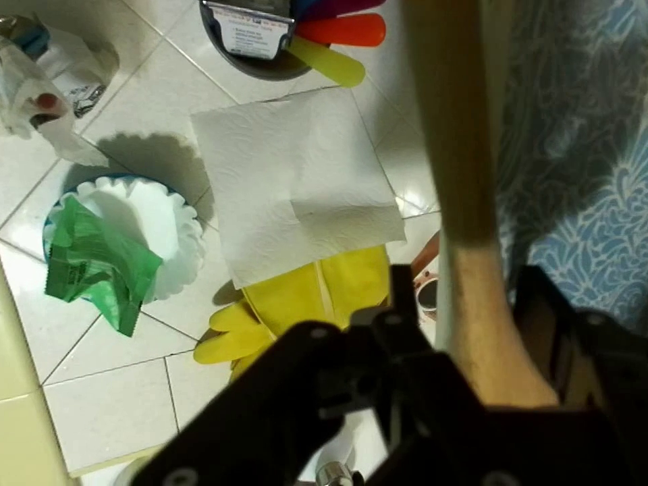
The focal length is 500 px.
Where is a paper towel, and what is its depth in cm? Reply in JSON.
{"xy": [306, 208], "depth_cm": 51.3}
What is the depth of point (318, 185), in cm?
51.8
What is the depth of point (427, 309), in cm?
62.0
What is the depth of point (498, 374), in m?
0.147
